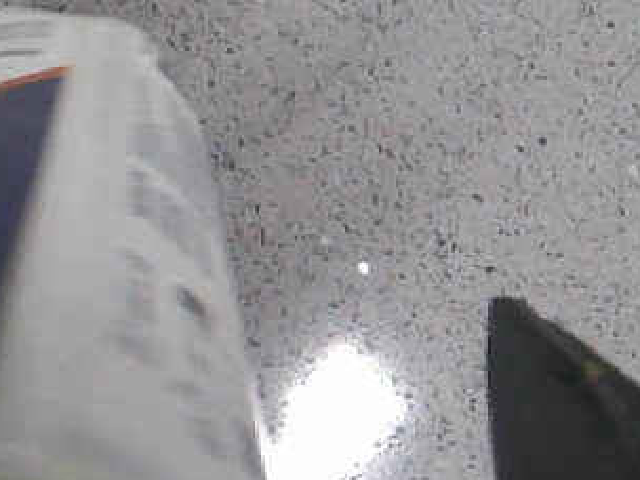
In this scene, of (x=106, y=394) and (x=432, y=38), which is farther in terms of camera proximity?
(x=432, y=38)

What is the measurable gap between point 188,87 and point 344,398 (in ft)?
0.324

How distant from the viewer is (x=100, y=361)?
11.7cm

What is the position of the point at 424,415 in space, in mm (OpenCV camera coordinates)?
(29, 49, 299)

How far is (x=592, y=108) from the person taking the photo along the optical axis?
0.316 metres

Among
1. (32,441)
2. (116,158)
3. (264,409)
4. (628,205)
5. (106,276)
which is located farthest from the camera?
(628,205)

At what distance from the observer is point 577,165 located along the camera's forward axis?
1.029 feet

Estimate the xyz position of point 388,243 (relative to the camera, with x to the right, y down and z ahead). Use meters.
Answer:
(0.020, 0.001, 0.301)

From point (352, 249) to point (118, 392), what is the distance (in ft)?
0.612

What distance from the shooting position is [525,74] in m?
0.313

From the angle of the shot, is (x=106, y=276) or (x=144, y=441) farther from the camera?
(x=106, y=276)

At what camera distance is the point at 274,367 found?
0.292 m

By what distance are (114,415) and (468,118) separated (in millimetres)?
214

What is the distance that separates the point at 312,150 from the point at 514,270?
69 mm

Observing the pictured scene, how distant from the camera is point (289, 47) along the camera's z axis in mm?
300

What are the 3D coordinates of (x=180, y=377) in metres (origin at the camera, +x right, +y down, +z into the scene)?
(-0.018, 0.017, 0.130)

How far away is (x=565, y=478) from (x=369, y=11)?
22.1 cm

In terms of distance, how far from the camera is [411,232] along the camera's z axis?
30.2 centimetres

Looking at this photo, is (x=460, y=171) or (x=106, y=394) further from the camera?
(x=460, y=171)

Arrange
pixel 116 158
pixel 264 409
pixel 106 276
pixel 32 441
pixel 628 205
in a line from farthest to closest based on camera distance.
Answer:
pixel 628 205 → pixel 264 409 → pixel 116 158 → pixel 106 276 → pixel 32 441

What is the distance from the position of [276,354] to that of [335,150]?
0.200ft

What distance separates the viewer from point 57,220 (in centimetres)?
14.3

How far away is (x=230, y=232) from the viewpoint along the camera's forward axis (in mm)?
293
